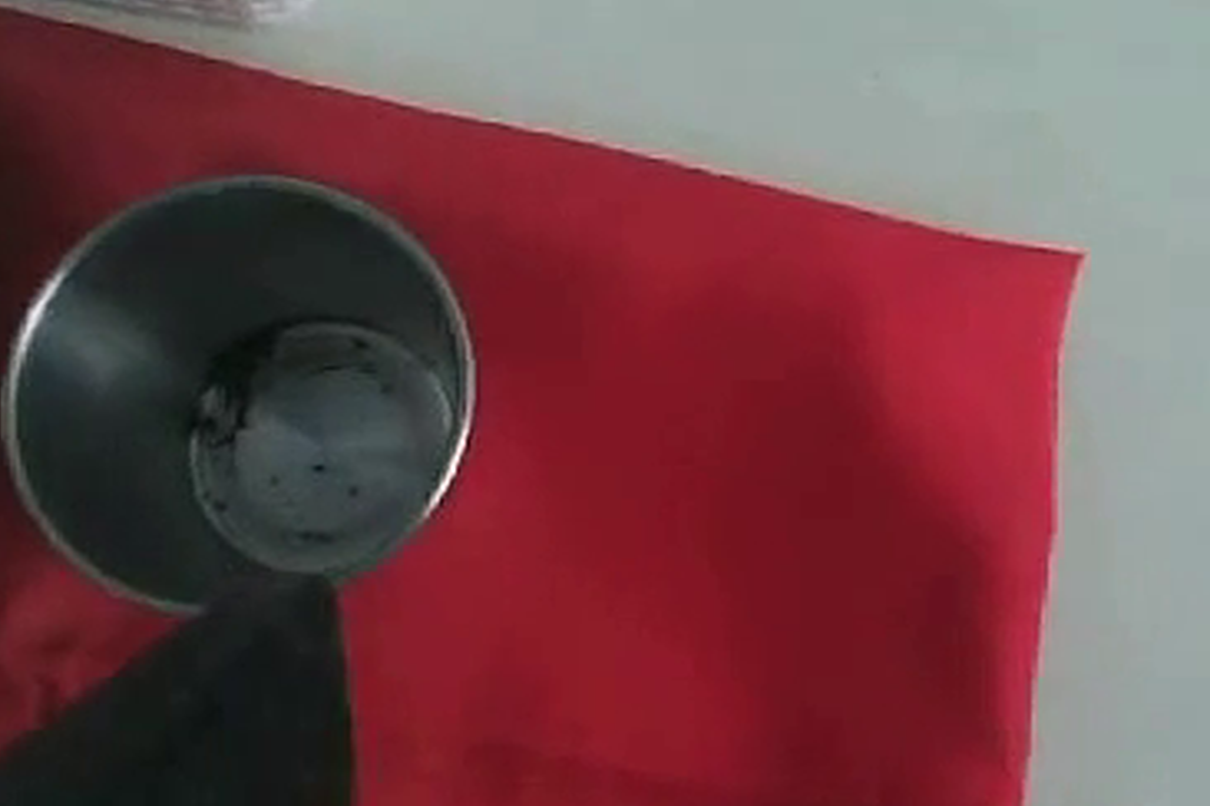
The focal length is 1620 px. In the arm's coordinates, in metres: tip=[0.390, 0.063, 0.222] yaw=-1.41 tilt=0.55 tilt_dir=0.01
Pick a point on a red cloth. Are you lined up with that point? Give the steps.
Red cloth: pixel (695, 662)
Where the gripper would land: (729, 595)
Gap right in the image ≈ -0.006 m
Gap up in the image ≈ -0.014 m
Image right, in the arm's axes = (cos(yaw), sin(yaw)) = (cos(-1.41), sin(-1.41)) = (0.160, -0.987)
Image up, in the arm's axes = (-sin(yaw), cos(yaw)) = (0.987, 0.160)
Move = gap right × image right + gap up × image up = -0.006 × (0.160, -0.987) + (-0.014) × (0.987, 0.160) = (-0.015, 0.004) m
New position = tip + move = (0.390, 0.063) + (-0.015, 0.004) = (0.375, 0.067) m
Length of the move = √((-0.015)² + 0.004²) = 0.016 m
Lined up (within 0.02 m)? 0.016 < 0.02, so yes
